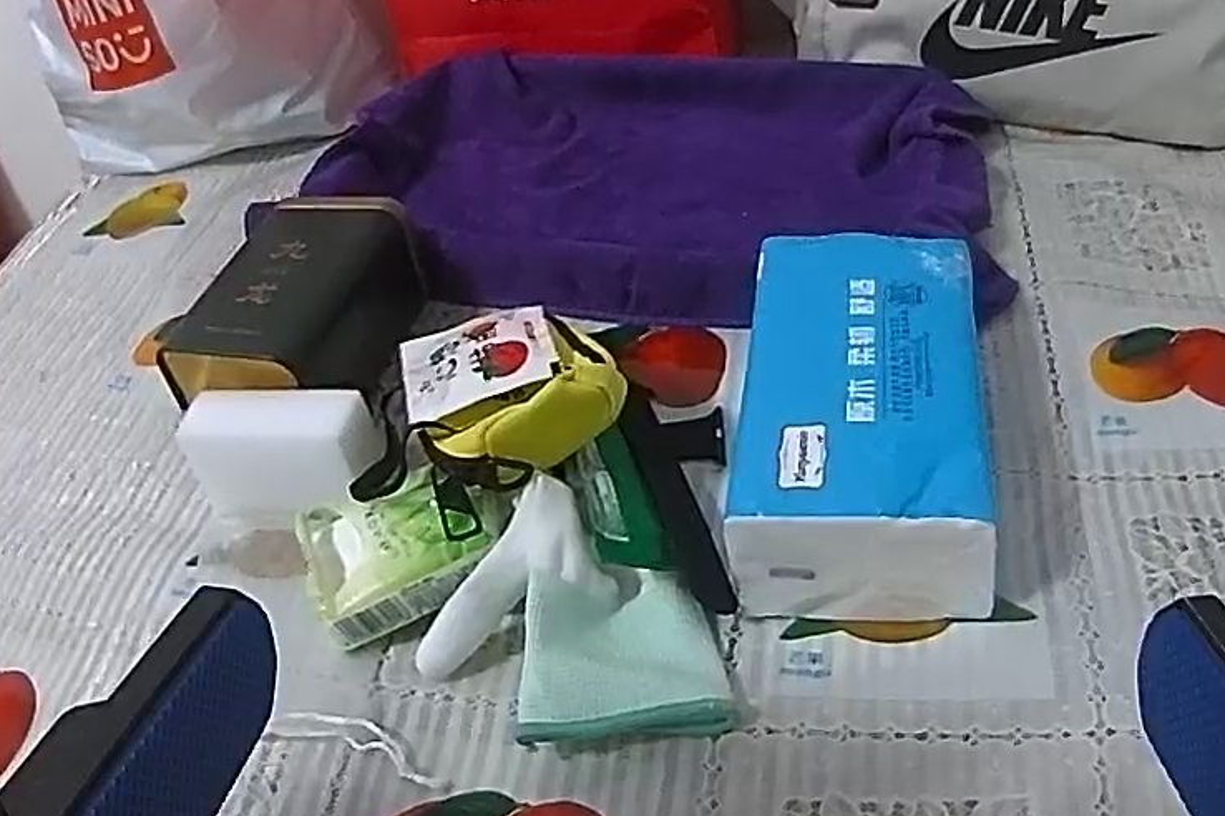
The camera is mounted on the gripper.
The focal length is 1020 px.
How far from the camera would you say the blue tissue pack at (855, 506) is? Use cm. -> It's 31.3 centimetres away.
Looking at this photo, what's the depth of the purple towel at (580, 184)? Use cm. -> Close to 58.4 centimetres.
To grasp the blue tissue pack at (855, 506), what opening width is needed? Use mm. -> Something like 85 millimetres.
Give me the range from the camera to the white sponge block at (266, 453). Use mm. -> Roughly 376 millimetres from the viewpoint.
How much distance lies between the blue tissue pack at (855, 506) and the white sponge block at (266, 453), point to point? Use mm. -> I'd say 230 millimetres.
